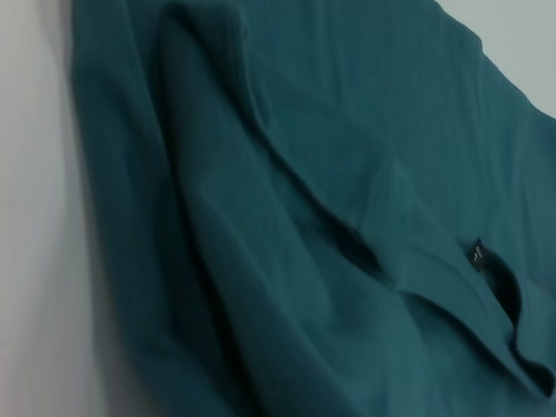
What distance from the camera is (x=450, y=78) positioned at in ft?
1.676

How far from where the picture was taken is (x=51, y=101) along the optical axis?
22.7 cm

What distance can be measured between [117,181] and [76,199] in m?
0.014

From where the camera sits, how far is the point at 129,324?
0.218m

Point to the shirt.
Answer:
(352,226)

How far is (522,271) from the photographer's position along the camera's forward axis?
49.2 centimetres

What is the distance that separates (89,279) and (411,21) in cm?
33.5

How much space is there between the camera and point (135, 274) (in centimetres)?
22.3

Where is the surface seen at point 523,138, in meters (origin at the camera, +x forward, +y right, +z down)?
(0.588, 0.192, -0.055)

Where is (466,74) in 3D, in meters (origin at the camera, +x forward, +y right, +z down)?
(0.534, 0.134, -0.095)

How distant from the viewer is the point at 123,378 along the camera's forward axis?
0.215 meters

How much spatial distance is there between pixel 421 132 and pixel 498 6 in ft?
0.973

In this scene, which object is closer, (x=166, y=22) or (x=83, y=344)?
(x=83, y=344)

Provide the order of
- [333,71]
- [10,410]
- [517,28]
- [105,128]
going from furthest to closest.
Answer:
[517,28] > [333,71] > [105,128] > [10,410]

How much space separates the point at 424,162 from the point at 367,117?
0.061 metres

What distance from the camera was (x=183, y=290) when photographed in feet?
0.750

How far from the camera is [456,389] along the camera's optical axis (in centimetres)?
34.1

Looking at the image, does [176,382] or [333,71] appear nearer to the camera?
[176,382]
